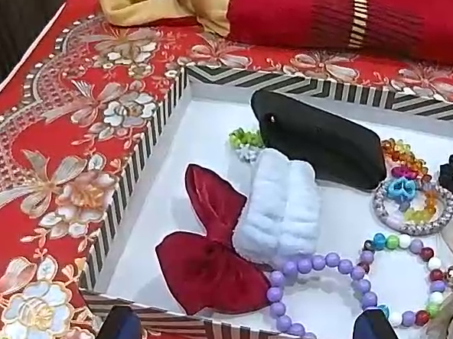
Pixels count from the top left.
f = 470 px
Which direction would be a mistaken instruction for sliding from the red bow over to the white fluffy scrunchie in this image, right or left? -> Left
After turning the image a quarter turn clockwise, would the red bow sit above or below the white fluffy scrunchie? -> Above
